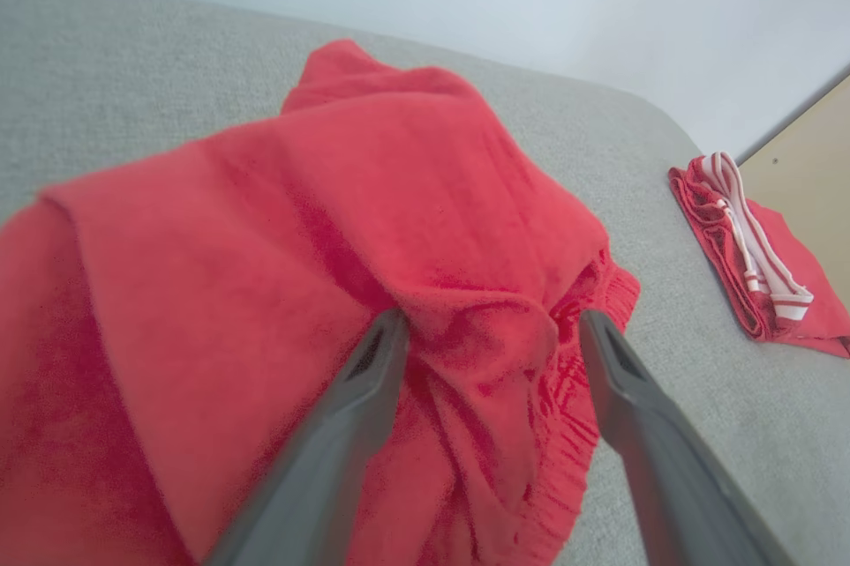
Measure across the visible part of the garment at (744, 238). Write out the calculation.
Actual size ≈ 18.7 cm
Edge pixels: (694, 159), (814, 348)
Size in the image = √((814 - 694)² + (348 - 159)²) = 224 px
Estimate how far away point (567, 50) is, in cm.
59.9
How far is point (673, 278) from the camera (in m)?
0.291
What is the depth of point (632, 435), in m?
0.077
